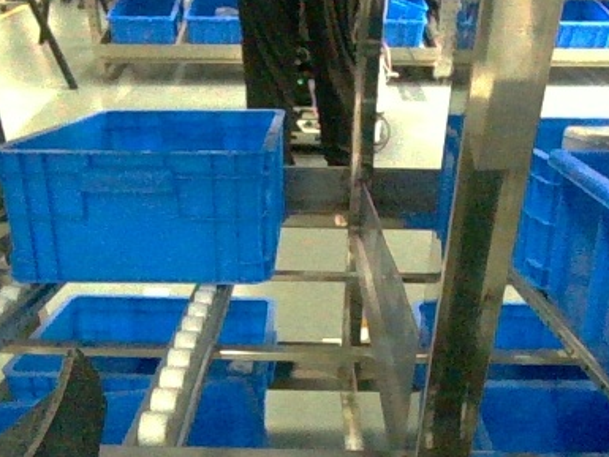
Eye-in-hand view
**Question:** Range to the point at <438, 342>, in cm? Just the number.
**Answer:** 38.2

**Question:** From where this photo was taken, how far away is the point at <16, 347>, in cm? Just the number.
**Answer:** 72.3

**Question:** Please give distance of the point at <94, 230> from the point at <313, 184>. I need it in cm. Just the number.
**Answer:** 48.4

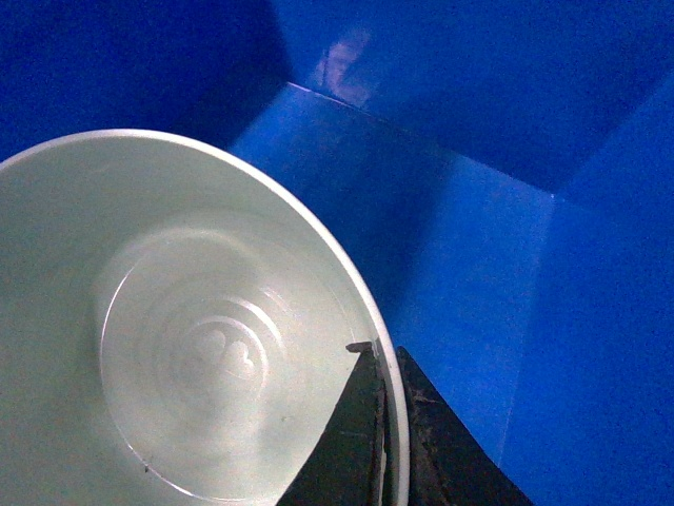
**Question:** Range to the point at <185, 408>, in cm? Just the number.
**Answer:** 12.5

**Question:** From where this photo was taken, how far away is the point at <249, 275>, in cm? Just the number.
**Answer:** 12.0

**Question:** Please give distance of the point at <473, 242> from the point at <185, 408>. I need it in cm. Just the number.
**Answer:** 24.4

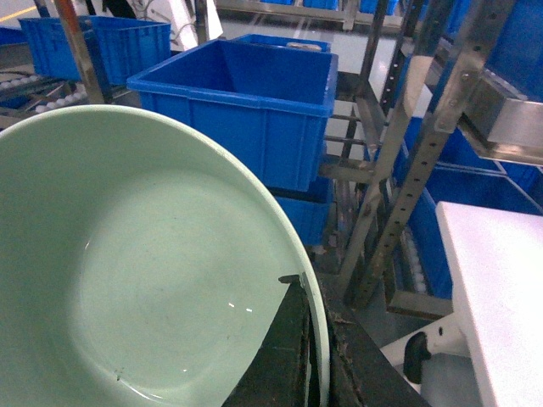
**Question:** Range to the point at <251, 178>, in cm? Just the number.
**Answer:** 8.2

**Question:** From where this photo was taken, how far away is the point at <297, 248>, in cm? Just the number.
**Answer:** 8.6

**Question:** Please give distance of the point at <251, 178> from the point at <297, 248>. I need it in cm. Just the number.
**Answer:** 2.1

